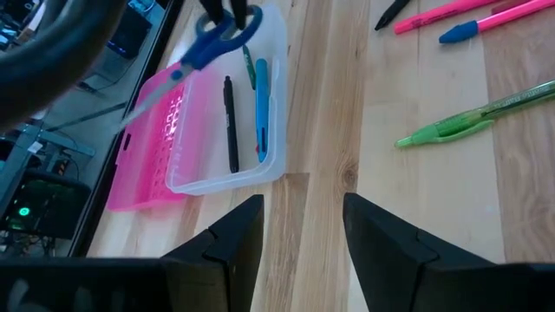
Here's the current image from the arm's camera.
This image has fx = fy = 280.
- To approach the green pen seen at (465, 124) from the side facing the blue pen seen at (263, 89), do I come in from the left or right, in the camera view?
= left
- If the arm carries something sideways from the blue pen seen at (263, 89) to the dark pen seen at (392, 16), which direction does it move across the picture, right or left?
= right
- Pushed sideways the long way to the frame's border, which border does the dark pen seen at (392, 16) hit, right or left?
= left
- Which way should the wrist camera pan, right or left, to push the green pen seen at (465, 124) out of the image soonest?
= left
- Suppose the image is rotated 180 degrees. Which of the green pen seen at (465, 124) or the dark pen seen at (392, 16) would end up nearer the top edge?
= the green pen
